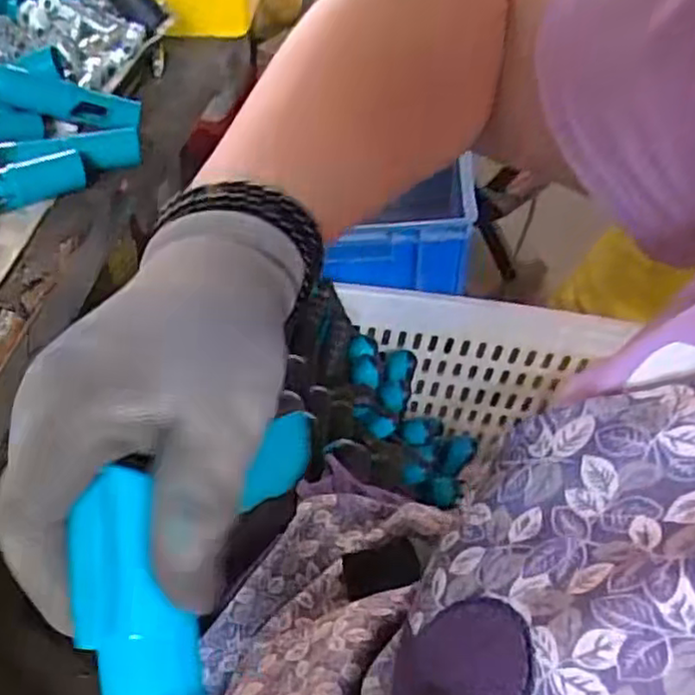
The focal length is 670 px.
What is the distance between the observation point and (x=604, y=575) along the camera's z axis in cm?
19.7

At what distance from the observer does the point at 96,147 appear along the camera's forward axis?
0.587 meters

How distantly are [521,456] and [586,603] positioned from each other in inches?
2.42

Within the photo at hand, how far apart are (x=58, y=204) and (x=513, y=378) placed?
0.717 m

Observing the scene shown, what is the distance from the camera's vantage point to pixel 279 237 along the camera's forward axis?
23.7 cm

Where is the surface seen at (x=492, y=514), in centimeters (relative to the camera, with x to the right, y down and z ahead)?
(4.6, 5.8, 23.6)

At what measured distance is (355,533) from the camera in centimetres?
45.8

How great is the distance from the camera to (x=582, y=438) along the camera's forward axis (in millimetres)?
232

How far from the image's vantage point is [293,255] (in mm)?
240

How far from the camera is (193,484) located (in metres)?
0.175

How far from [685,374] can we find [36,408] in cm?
19.3

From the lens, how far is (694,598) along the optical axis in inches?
7.01

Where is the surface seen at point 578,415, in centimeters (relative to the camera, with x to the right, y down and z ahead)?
(7.0, 2.5, 23.8)

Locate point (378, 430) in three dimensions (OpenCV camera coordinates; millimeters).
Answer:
(31, 118, 920)

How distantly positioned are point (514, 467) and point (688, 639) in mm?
77

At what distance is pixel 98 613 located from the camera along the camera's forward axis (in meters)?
0.169
